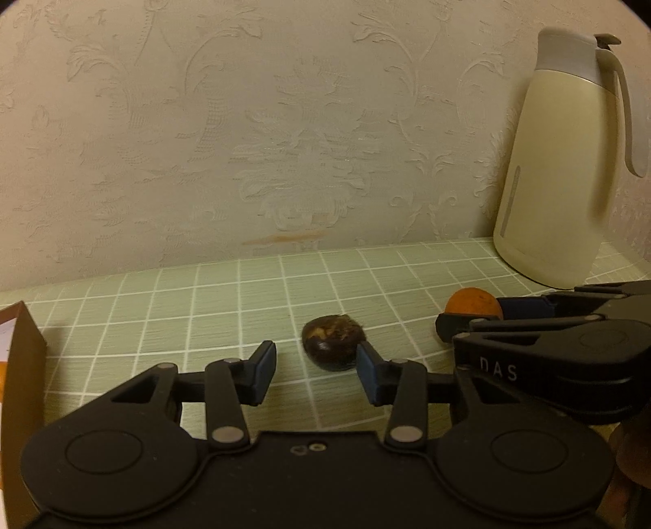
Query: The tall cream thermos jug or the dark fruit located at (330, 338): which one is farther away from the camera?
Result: tall cream thermos jug
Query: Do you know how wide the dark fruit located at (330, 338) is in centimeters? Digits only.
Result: 3.7
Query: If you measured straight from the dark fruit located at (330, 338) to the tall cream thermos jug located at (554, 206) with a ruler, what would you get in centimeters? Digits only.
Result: 24.1
